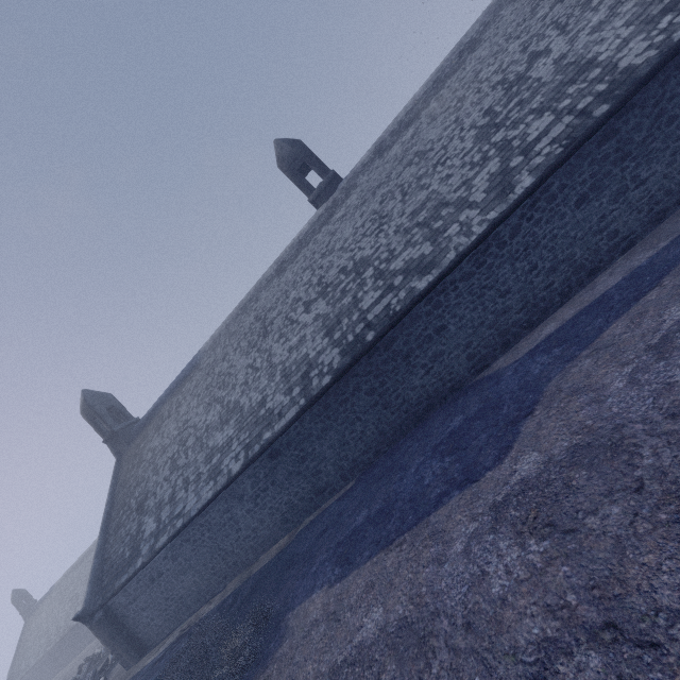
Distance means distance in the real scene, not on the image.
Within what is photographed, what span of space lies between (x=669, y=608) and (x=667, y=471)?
53.6 inches

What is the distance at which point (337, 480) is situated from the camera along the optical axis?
11.4m

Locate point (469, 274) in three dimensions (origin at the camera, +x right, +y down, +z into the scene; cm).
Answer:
(360, -182, 948)

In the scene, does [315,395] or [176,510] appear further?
[176,510]

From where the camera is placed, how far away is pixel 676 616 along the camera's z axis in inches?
99.9

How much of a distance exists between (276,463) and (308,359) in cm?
379

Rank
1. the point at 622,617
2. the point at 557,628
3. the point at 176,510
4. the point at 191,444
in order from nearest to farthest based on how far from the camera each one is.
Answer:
the point at 622,617 < the point at 557,628 < the point at 176,510 < the point at 191,444

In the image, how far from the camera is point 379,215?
13.0 meters

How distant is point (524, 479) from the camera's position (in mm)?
4961

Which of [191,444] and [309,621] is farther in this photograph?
[191,444]

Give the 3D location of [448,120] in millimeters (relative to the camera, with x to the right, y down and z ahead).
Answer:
(4016, -8092, 12539)

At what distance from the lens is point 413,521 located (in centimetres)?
639

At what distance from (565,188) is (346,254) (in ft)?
23.7

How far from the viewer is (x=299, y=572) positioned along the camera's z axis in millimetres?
8711

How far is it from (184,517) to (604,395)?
1412cm

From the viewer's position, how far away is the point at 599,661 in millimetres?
2676

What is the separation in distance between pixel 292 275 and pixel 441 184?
7502mm

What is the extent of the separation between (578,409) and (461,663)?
375 cm

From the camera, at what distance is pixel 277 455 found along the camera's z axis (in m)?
11.8

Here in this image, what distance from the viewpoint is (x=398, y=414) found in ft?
34.7

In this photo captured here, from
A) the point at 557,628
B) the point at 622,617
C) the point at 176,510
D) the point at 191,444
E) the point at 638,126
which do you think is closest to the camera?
the point at 622,617

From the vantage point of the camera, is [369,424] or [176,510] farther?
[176,510]

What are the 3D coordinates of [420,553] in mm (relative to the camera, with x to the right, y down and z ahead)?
(1296, 3441, 5492)
